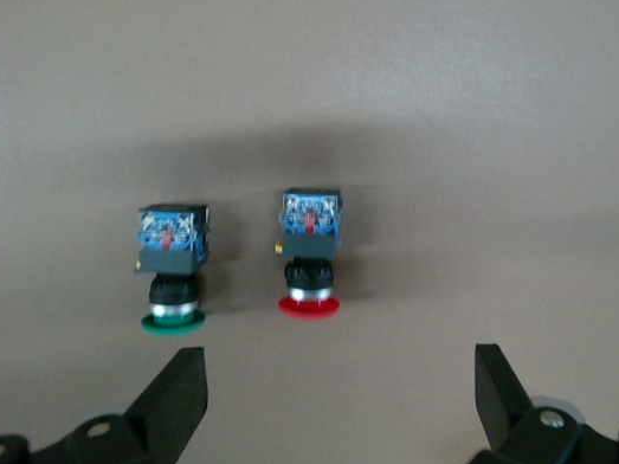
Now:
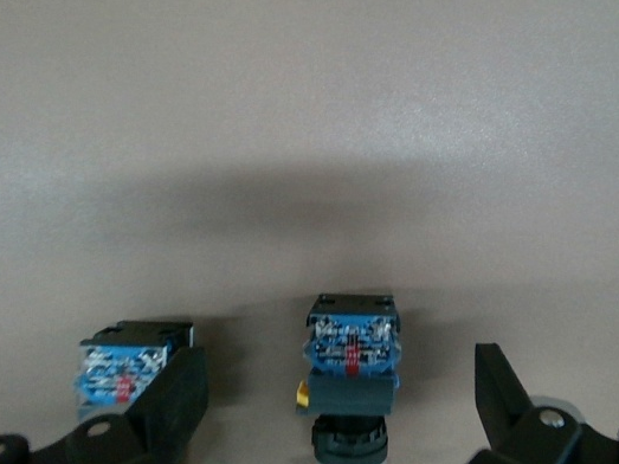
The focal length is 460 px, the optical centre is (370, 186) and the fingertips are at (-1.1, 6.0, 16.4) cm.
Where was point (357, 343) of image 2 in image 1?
[312, 213]
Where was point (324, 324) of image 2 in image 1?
[292, 201]
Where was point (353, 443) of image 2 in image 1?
[310, 274]
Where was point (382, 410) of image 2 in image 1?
[327, 254]
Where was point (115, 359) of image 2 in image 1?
[161, 220]
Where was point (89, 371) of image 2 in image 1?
[145, 227]
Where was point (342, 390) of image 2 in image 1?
[303, 242]
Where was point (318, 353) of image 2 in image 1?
[289, 219]
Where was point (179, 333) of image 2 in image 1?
[200, 208]
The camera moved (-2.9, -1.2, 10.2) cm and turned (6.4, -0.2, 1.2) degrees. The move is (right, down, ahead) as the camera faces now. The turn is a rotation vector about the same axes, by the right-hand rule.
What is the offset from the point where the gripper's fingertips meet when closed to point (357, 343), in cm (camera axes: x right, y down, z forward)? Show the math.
Same point in image 1: (312, 213)
Lens distortion: small
Corrected for the turn = (312, 213) rotated by (-6.4, 0.2, -1.2) degrees = (314, 266)
Parallax in y = 266 − 343 = -77 px
Pixels from centre = 266 − 186 = 80 px
Depth = (focal length × move down − pixels from centre × move ahead) ÷ parallax = (460 × (-1.2) − 80 × 10.2) ÷ (-77) = (-552 − 816) ÷ (-77) = -1368 ÷ (-77) = 17.8 cm
Right of the camera = (x − centre x) × depth ÷ focal length = (357 − 370) × 17.8 ÷ 460 = -0.5 cm
Down from the camera = (y − centre y) × depth ÷ focal length = (343 − 186) × 17.8 ÷ 460 = 6.1 cm
Offset = (right, down, depth) − fingertips = (-0.5, 6.1, 17.8) − (-1.1, 6.0, 16.4) = (0.6, 0.1, 1.4) cm
Is that point where the fingertips would close? maybe
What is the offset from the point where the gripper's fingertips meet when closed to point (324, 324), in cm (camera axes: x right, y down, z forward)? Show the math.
Same point in image 1: (292, 201)
Lens distortion: small
Corrected for the turn = (292, 201) rotated by (-6.4, 0.2, -1.2) degrees = (294, 254)
Parallax in y = 254 − 324 = -70 px
Pixels from centre = 254 − 186 = 68 px
Depth = (focal length × move down − pixels from centre × move ahead) ÷ parallax = (460 × (-1.2) − 68 × 10.2) ÷ (-70) = (-552 − 693.6) ÷ (-70) = -1245.6 ÷ (-70) = 17.8 cm
Right of the camera = (x − centre x) × depth ÷ focal length = (324 − 370) × 17.8 ÷ 460 = -1.8 cm
Down from the camera = (y − centre y) × depth ÷ focal length = (324 − 186) × 17.8 ÷ 460 = 5.3 cm
Offset = (right, down, depth) − fingertips = (-1.8, 5.3, 17.8) − (-1.1, 6.0, 16.4) = (-0.7, -0.7, 1.4) cm
Is that point where the fingertips would close? no
